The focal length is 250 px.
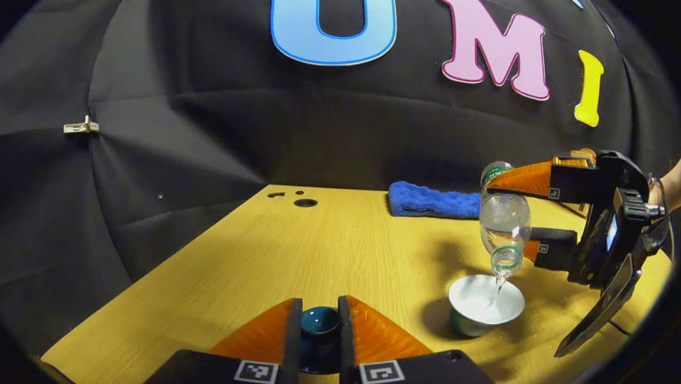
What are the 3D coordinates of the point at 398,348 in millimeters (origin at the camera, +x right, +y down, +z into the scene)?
(26, 72, 80)

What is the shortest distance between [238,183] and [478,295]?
25.36 inches

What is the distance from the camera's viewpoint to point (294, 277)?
0.916 feet

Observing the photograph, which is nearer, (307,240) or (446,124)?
(307,240)

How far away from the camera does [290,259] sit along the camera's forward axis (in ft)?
1.06

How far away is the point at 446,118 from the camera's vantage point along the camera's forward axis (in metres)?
0.53

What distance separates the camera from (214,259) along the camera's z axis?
29.6 centimetres

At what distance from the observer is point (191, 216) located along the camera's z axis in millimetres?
626

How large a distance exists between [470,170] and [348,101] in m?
0.37

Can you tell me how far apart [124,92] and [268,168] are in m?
0.49

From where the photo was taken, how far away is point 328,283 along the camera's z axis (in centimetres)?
27.3

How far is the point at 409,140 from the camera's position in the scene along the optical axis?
0.57 meters

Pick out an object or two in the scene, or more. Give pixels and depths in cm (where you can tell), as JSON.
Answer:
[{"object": "dark teal teacup lid", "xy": [319, 322], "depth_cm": 11.6}, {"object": "wooden table", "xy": [284, 253], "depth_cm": 33.7}, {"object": "clear water bottle", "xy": [504, 222]}, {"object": "blue folded cloth", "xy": [437, 199], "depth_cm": 55.0}]

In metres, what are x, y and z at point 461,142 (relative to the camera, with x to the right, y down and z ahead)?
(0.306, -0.138, 0.553)

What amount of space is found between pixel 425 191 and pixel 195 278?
1.771ft

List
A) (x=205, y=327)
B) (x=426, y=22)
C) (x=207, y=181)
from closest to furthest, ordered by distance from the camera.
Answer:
(x=205, y=327), (x=426, y=22), (x=207, y=181)

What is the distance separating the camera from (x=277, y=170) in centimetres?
64.7

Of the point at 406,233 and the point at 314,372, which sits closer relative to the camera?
the point at 314,372
